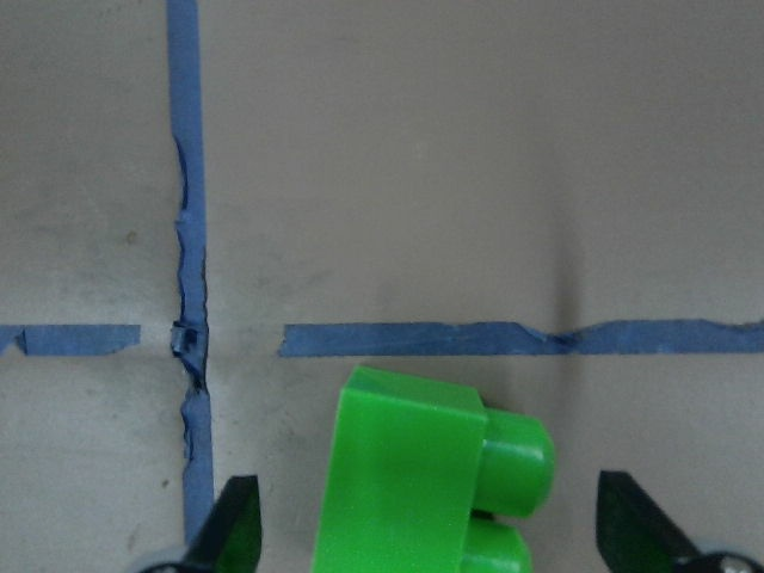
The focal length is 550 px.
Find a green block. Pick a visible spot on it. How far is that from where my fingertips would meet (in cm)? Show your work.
Where the fingertips would meet: at (426, 490), depth ≈ 16.0 cm
Green block: at (423, 456), depth ≈ 13.8 cm
Ahead = object depth − fingertip depth = 13.8 − 16.0 = -2.2 cm
Right of the fingertips ≈ -0.2 cm
Down from the fingertips ≈ -1.7 cm
Total distance = √(ahead² + right² + down²) = √((-2.2)² + (-0.2)² + (-1.7)²) = 2.8 cm
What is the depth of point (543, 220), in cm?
16.6
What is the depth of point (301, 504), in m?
0.17
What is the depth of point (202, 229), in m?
0.17
